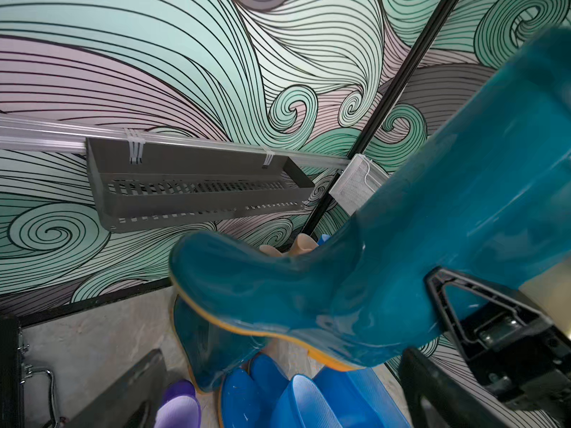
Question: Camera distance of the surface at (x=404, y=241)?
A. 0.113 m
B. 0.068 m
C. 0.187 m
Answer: C

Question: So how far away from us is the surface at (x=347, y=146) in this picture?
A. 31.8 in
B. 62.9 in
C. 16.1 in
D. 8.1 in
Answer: A

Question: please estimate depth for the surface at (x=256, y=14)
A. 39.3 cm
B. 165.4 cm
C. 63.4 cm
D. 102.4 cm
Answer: A

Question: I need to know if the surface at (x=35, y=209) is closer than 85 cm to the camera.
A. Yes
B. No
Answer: A

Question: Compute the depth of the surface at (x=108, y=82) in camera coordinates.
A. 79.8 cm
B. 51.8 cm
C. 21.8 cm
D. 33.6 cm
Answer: D

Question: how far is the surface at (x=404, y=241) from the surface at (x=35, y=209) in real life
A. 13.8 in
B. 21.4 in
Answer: B

